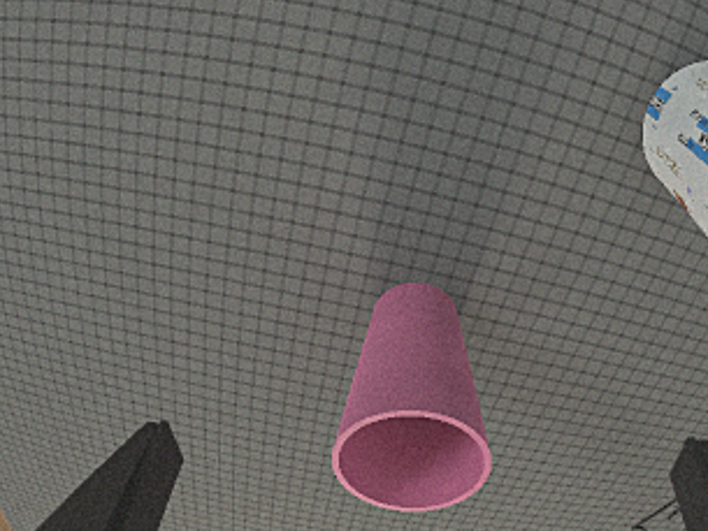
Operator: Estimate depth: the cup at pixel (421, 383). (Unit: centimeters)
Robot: The cup at pixel (421, 383) sits about 22.9 centimeters away.
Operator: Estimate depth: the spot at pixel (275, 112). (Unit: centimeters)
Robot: The spot at pixel (275, 112) sits about 27.0 centimeters away.
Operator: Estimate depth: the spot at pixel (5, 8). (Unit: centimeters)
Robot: The spot at pixel (5, 8) sits about 24.9 centimeters away.
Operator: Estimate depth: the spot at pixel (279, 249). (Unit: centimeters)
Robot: The spot at pixel (279, 249) sits about 31.0 centimeters away.
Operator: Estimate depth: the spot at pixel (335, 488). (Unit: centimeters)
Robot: The spot at pixel (335, 488) sits about 41.4 centimeters away.
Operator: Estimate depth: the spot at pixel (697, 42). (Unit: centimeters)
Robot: The spot at pixel (697, 42) sits about 22.3 centimeters away.
